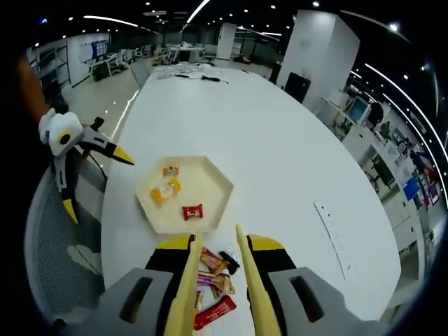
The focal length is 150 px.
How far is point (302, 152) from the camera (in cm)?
54.4
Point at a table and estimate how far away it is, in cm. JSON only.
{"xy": [280, 140], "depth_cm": 56.5}
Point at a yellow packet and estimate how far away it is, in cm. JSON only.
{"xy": [166, 190], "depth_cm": 31.5}
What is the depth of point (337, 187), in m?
0.453
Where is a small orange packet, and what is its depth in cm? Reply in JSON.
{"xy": [170, 169], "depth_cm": 35.7}
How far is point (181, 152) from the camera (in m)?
0.426
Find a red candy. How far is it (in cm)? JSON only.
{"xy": [192, 211], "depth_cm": 29.3}
